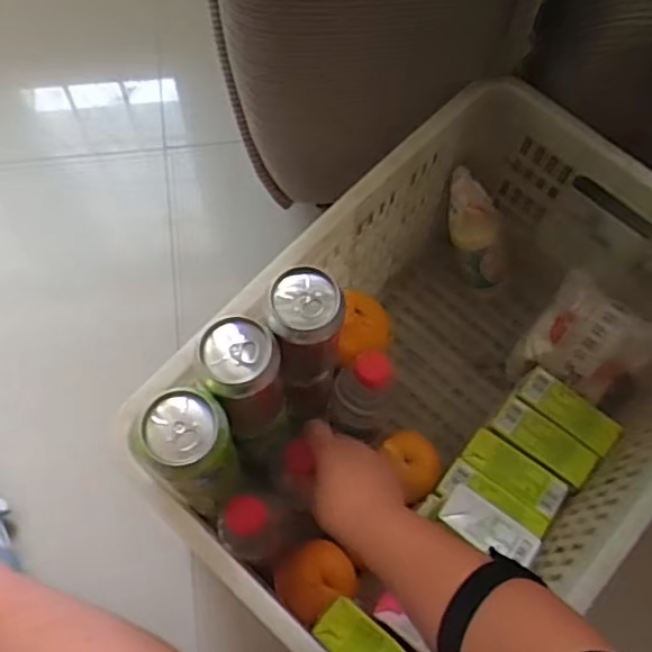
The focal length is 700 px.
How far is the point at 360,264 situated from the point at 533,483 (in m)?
0.286

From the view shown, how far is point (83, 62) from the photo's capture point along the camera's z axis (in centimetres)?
119.9

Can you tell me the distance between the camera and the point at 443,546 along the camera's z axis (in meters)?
0.437

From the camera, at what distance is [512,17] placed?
0.630 m

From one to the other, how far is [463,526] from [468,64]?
1.406 ft

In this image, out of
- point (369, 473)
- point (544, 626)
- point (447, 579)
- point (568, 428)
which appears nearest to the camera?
point (544, 626)

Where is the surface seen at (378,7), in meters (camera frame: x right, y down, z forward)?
(0.045, -0.274, 0.601)

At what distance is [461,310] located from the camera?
903 millimetres

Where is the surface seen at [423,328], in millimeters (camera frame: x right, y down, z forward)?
(125, 4, 896)

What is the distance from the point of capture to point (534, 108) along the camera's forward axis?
0.733m

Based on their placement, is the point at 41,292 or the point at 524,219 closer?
the point at 524,219

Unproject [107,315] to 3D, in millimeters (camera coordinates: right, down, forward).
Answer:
(-287, -14, 917)

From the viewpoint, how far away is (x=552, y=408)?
691mm

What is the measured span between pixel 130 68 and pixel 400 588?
100.7 centimetres

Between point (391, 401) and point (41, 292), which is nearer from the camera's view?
point (391, 401)

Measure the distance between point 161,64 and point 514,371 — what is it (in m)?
0.745

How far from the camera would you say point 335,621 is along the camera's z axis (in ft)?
1.878

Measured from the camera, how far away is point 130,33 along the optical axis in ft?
3.772

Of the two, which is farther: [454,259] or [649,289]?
[454,259]

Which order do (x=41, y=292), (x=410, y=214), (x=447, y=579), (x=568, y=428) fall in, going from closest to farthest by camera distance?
(x=447, y=579)
(x=568, y=428)
(x=410, y=214)
(x=41, y=292)

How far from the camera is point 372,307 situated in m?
0.708

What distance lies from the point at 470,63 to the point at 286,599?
1.815 ft

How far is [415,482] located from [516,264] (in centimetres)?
32.7
